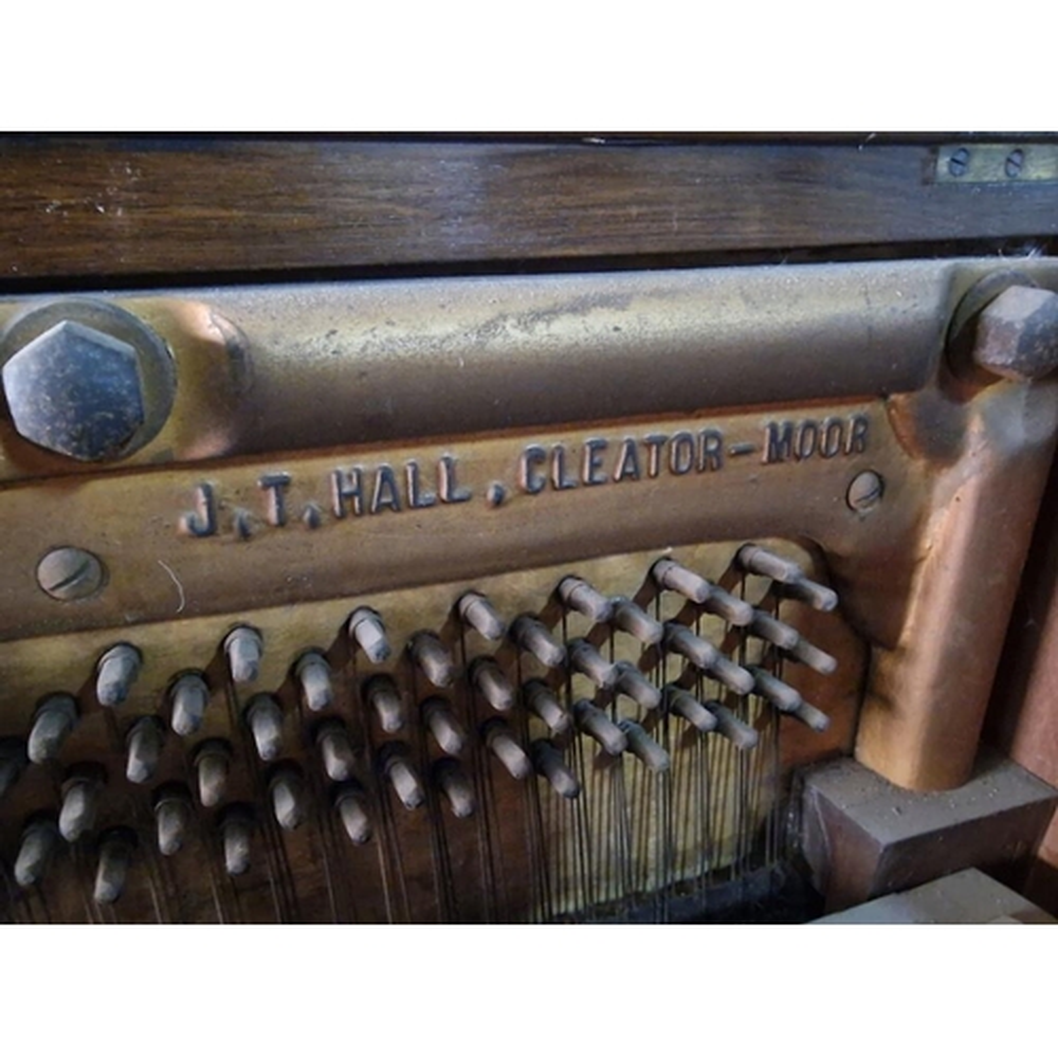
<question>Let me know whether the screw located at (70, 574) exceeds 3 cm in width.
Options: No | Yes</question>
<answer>No</answer>
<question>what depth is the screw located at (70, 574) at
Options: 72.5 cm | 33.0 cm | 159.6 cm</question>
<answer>33.0 cm</answer>
